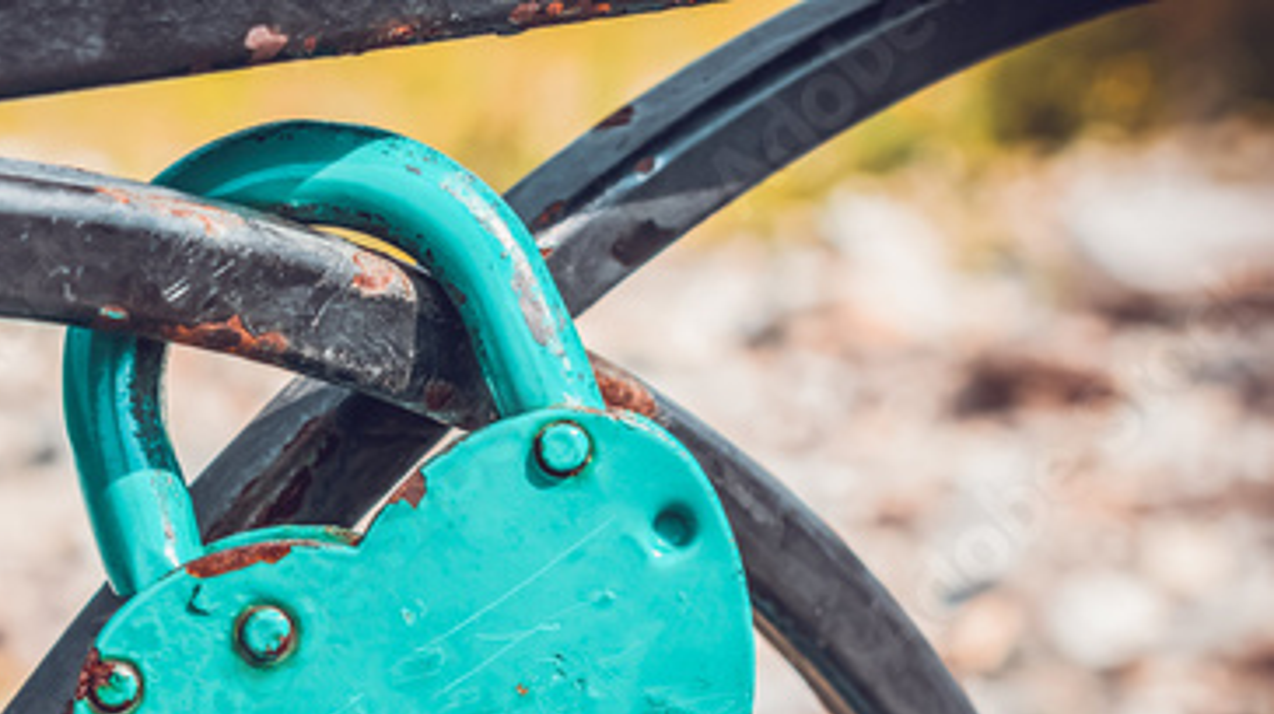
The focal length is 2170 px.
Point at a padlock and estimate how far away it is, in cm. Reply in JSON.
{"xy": [418, 649], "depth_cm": 24.1}
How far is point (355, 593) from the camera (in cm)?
23.9
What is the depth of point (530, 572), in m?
0.24
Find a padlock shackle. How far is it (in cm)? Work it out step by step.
Position in the image: (334, 201)
Endpoints: (75, 453), (502, 201)
Span in pixels = sqrt((502 - 75)^2 + (453 - 201)^2) = 496 px
Actual span: about 5.6 cm
Distance from the camera = focal length * actual span / span in pixels = 2170 * 5.6 / 496 = 24.5 cm
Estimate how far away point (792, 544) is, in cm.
28.6
